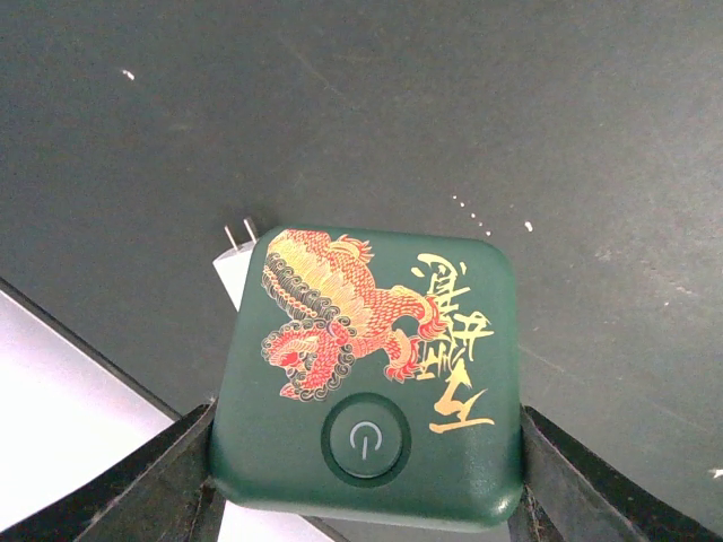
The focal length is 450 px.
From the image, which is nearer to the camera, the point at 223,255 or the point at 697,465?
the point at 223,255

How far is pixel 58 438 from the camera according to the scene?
1.111ft

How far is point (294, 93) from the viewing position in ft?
0.736

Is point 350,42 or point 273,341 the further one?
point 350,42

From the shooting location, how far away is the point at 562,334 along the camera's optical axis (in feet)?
0.826

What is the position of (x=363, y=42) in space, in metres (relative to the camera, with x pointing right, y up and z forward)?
(0.000, 0.110, 0.209)

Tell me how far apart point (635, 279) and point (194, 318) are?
0.266 metres

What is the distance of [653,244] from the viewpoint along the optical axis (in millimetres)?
222

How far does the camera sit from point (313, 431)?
79mm

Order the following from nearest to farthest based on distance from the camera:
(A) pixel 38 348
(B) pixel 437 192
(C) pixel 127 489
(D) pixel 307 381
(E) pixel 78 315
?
1. (C) pixel 127 489
2. (D) pixel 307 381
3. (B) pixel 437 192
4. (E) pixel 78 315
5. (A) pixel 38 348

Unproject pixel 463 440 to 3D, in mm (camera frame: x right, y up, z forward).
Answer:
(18, -30, 78)

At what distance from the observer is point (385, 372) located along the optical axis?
0.082 meters

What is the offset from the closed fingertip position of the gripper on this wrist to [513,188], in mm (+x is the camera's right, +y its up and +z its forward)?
(76, 77, 128)

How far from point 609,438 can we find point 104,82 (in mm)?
364

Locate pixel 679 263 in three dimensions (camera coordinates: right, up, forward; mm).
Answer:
(162, 6, 223)

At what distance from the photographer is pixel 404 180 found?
232mm

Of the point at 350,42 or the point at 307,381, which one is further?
the point at 350,42

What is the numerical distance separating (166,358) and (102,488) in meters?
0.278

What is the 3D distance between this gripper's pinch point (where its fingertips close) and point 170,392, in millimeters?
280

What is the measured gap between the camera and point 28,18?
0.770 ft

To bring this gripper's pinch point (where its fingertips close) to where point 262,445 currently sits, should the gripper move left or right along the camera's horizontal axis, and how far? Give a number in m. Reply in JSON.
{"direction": "left", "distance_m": 0.018}

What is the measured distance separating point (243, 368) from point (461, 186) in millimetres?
174

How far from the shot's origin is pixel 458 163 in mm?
224

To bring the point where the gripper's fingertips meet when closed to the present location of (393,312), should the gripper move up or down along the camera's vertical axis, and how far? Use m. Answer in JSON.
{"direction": "up", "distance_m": 0.026}

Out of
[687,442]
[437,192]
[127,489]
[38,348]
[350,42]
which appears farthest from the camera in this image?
[38,348]

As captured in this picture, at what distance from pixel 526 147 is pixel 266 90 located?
13.4 cm
